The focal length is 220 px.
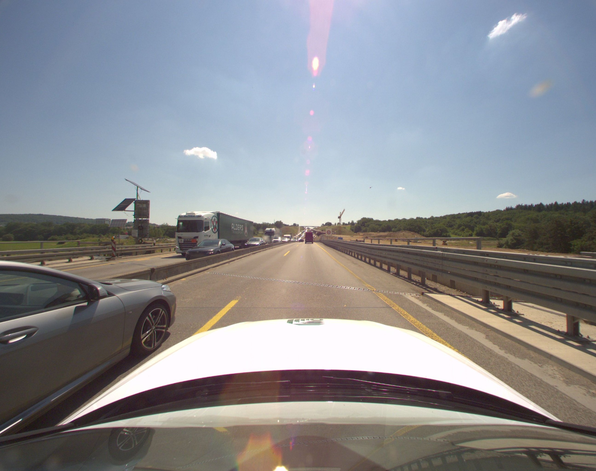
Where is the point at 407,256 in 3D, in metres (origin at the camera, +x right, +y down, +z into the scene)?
(3.65, 0.75, 7.72)

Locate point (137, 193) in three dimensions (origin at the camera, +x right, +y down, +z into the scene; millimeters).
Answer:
(-14566, -3534, 19718)

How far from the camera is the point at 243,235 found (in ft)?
94.5

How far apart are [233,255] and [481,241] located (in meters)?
12.4

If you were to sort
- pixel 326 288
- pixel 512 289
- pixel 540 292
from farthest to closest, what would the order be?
pixel 326 288, pixel 512 289, pixel 540 292

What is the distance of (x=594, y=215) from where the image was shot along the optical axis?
69.0 metres

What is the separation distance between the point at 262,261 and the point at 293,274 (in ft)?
17.0

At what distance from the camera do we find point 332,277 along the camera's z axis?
315 inches

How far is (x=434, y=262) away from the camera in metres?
6.07

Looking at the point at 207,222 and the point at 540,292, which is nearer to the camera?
the point at 540,292

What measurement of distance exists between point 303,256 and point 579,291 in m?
14.7

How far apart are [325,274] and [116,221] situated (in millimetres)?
22160

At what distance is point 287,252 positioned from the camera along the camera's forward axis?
69.9 feet

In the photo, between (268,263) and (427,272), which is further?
(268,263)

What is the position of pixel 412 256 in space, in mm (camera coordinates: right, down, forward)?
(3629, 708, 7319)

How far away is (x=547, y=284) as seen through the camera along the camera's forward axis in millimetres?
3234

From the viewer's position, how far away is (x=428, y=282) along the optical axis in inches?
293

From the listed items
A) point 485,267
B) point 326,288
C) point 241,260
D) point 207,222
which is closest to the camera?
point 485,267

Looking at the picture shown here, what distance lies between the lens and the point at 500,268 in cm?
405

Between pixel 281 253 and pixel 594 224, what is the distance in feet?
331

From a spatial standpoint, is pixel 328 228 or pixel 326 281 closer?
pixel 326 281

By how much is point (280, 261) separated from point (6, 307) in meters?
12.2

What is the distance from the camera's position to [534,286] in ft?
11.2
